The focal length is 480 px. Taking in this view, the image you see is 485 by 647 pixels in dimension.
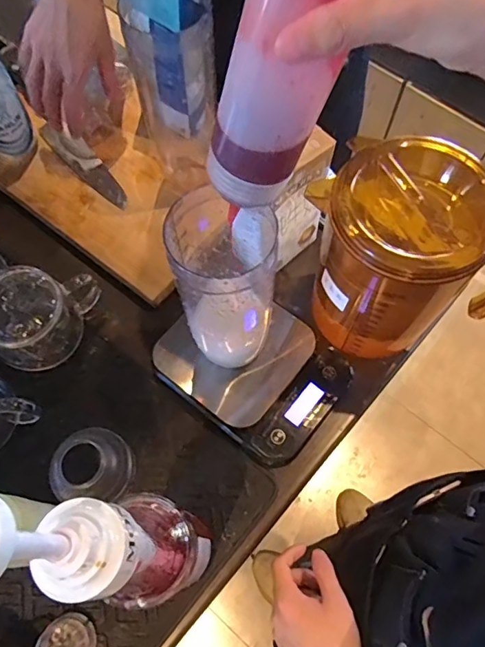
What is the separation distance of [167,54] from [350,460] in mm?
1094

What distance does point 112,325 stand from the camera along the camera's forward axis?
58.9 centimetres

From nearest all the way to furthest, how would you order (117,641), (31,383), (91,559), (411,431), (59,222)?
(91,559), (117,641), (31,383), (59,222), (411,431)

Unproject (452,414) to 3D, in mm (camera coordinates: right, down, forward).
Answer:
(612, 268, 1381)

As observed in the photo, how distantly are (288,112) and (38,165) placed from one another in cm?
49.2

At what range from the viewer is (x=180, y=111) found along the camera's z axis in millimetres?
637

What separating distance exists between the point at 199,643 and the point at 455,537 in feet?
3.244

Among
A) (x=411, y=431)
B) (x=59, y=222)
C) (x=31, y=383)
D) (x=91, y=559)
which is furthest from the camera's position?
(x=411, y=431)

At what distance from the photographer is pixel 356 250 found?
0.402 m

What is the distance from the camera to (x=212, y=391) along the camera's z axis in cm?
53.0

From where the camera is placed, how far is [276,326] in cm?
56.2

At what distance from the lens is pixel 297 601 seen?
44.0cm

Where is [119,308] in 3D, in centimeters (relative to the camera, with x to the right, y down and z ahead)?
(-15.3, -1.6, 60.1)

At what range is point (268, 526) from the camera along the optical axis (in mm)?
502

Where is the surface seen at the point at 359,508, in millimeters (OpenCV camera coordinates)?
(308, 489, 1226)

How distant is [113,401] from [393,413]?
103.0cm

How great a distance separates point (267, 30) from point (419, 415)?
131.0 centimetres

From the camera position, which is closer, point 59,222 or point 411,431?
point 59,222

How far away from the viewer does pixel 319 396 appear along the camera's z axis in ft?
1.755

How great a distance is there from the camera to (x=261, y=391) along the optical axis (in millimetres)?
525

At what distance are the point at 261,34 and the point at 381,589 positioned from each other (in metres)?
0.443

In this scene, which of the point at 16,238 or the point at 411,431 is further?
the point at 411,431

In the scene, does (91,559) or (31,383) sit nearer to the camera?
(91,559)
